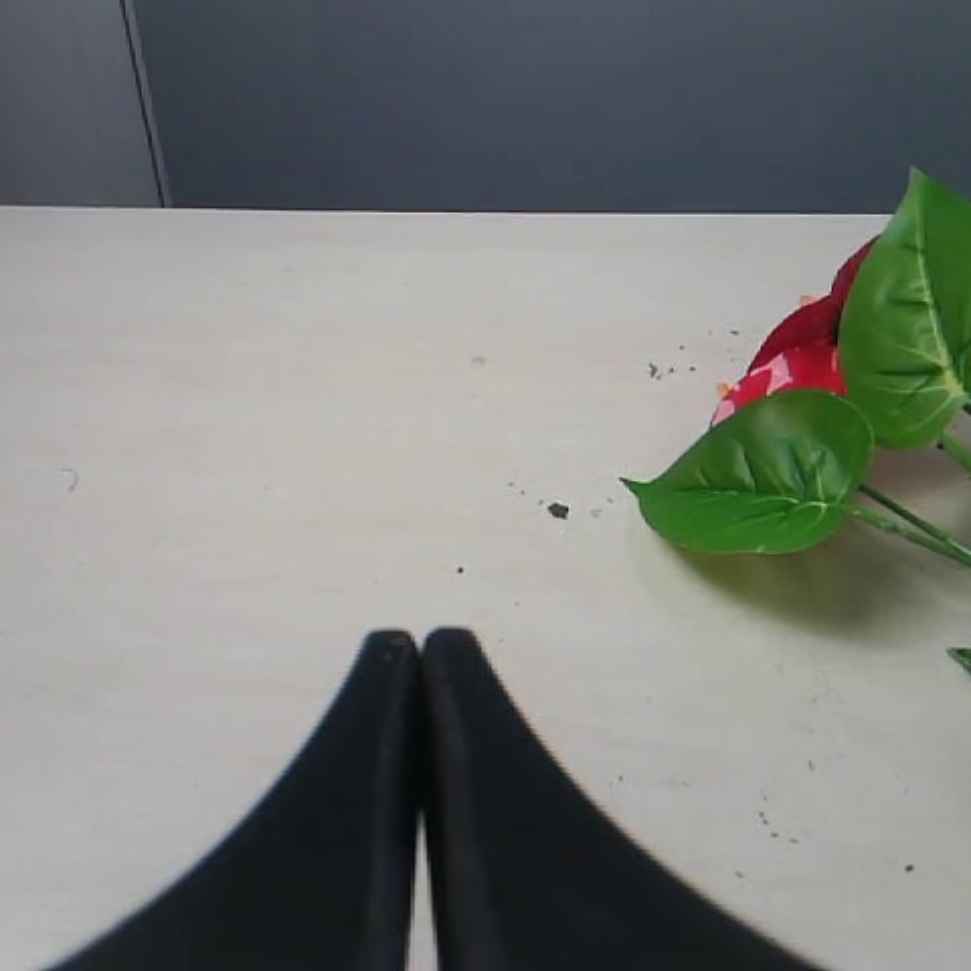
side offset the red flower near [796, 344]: right by 0.149 meters
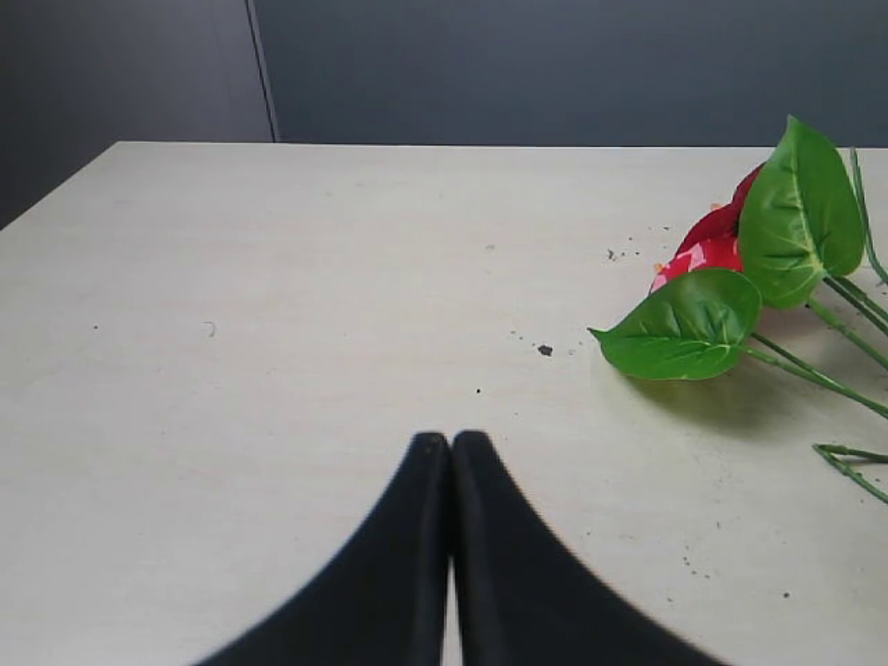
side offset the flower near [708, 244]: right by 0.147 meters
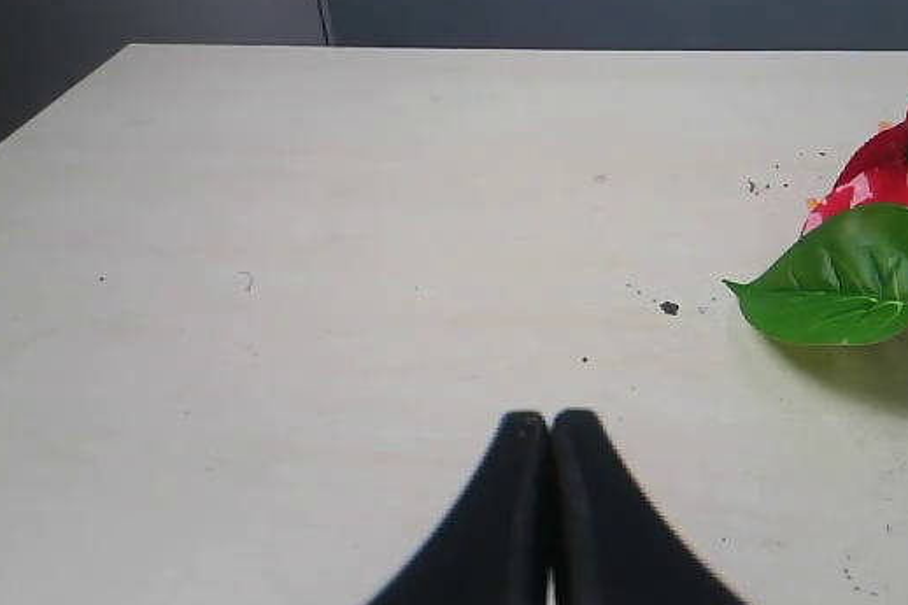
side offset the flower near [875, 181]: right by 0.146 meters
